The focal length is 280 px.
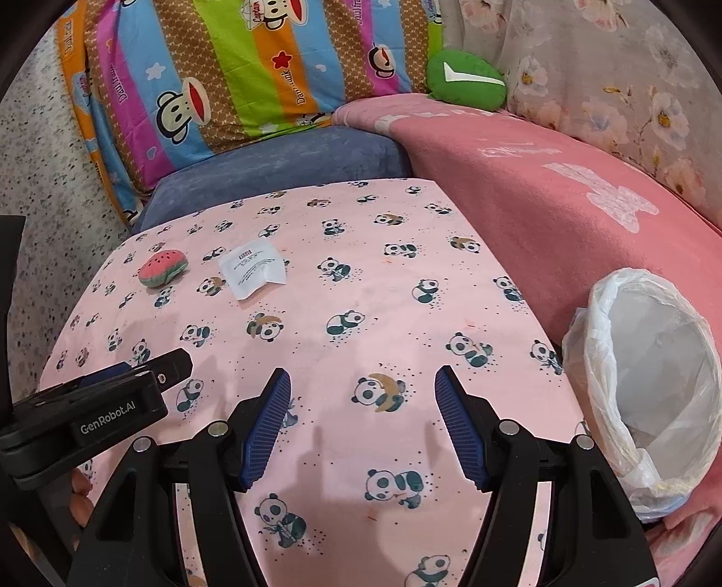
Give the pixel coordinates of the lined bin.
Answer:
(654, 388)

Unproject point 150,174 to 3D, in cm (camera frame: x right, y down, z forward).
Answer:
(-71.2, -43.5, 66.4)

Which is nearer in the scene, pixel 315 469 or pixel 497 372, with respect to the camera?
pixel 315 469

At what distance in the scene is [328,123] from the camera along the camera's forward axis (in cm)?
90.9

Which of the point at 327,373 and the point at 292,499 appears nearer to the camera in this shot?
the point at 292,499

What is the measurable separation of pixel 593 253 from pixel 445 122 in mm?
520

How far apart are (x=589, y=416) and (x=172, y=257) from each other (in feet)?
1.52

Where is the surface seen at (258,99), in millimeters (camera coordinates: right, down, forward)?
(-344, -676, 695)

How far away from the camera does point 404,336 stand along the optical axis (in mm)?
220

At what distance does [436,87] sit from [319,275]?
1145 millimetres

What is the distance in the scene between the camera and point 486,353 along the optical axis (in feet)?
0.66

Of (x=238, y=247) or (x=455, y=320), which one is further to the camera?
(x=238, y=247)

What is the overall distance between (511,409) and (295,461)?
0.15 meters

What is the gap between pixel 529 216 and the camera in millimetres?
382

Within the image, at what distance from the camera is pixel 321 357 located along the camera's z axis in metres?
0.21

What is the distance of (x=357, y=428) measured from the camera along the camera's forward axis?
0.562 ft

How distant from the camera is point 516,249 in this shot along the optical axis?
1.421 ft

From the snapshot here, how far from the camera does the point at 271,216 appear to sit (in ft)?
1.24
